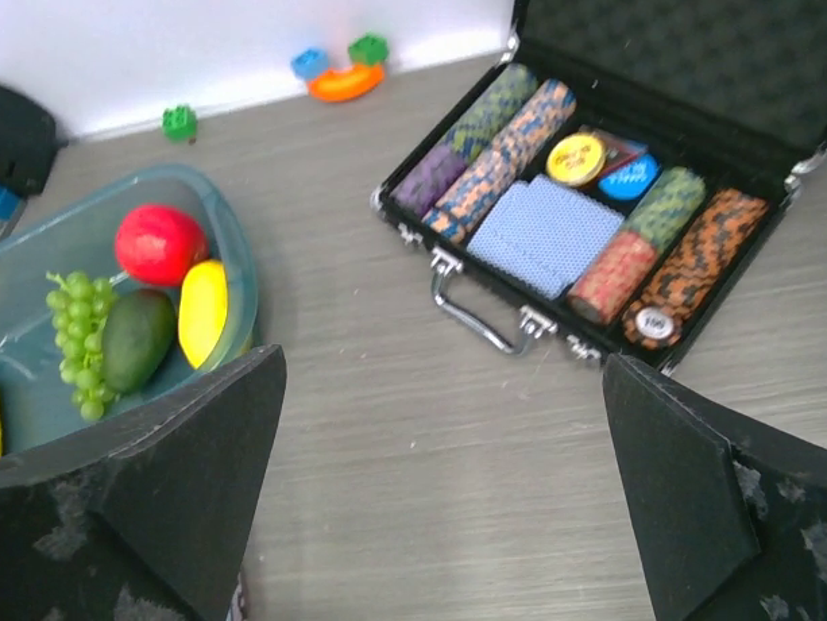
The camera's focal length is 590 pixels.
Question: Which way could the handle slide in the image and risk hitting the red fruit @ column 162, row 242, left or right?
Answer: left

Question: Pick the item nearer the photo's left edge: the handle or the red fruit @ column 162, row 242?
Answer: the red fruit

